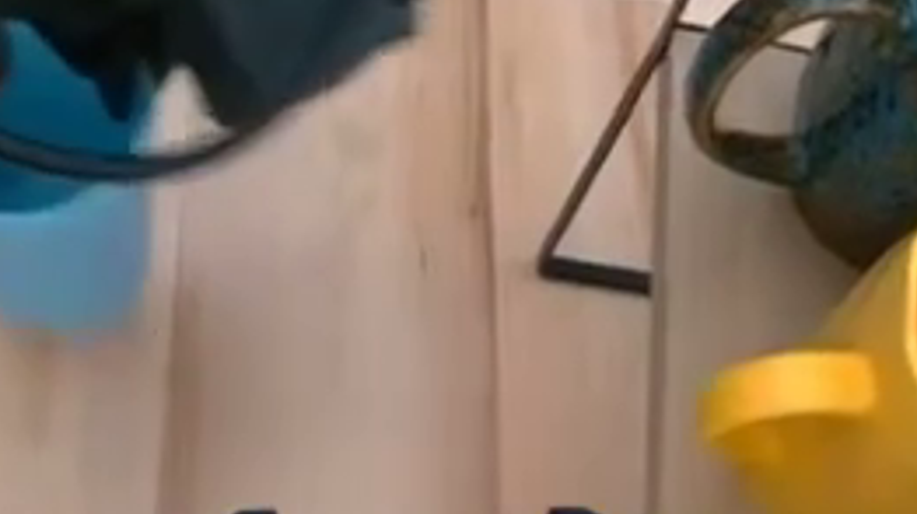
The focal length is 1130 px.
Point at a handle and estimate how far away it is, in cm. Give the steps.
Location: (810, 382)
Endpoints: (705, 427), (868, 362)
Span in the image = sqrt((868 - 705)^2 + (427 - 362)^2) = 175 px
Physical span: about 3.6 cm
Depth = focal length * physical span / span in the image = 1130 * 3.6 / 175 = 23.2 cm
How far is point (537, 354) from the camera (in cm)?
48.8
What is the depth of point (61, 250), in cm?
38.7
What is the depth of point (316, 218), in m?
0.502
